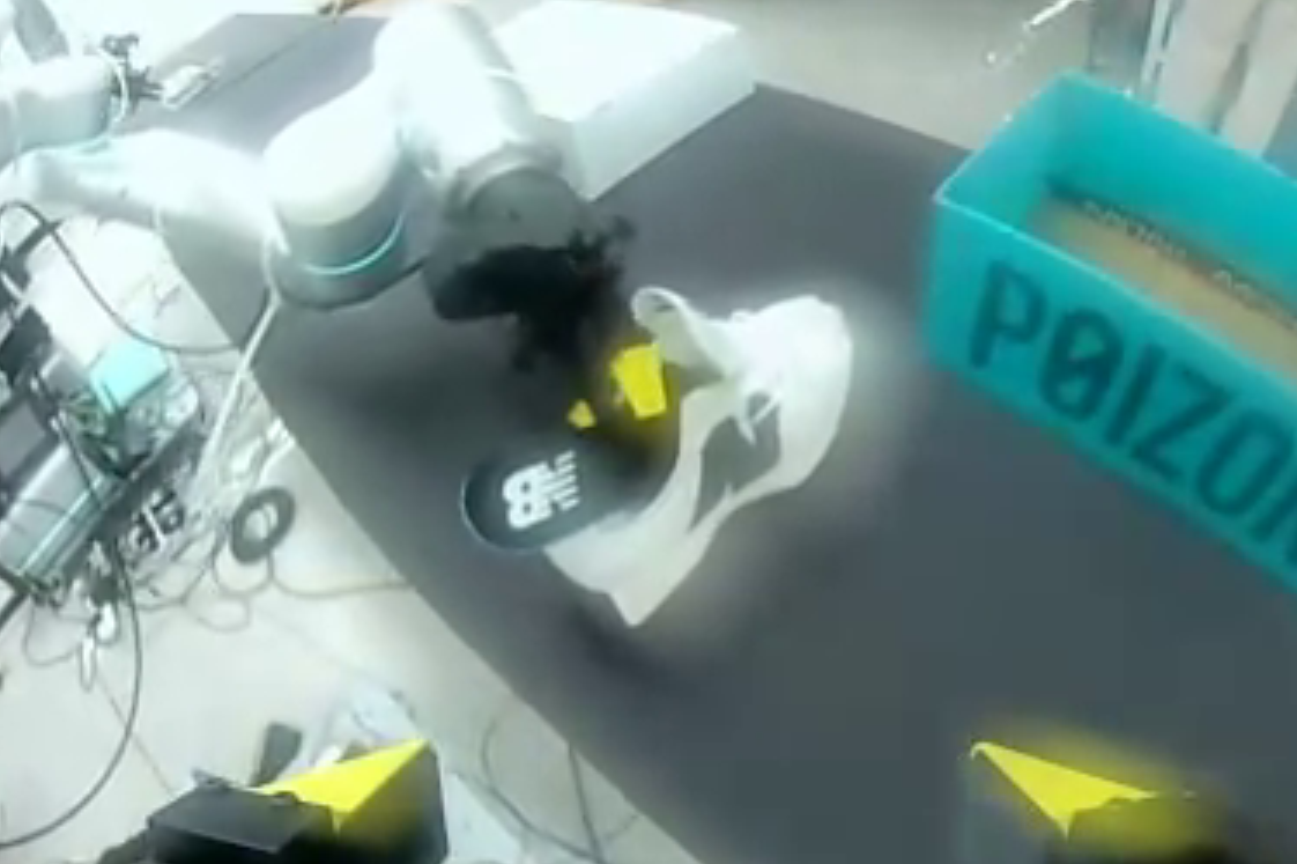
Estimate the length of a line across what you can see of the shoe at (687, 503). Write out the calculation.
Physical size: about 22.6 cm
Opposite edges: (646, 620), (755, 312)
Size in pixels = sqrt((755 - 646)^2 + (620 - 312)^2) = 327 px
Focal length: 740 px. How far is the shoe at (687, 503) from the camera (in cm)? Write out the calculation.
Depth = focal length * physical size / size in pixels = 740 * 22.6 / 327 = 51.1 cm
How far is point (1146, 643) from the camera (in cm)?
42.6
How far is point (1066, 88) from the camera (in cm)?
54.6
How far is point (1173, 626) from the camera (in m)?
0.43
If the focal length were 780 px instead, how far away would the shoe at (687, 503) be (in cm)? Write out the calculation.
Depth = focal length * physical size / size in pixels = 780 * 22.6 / 327 = 53.9 cm
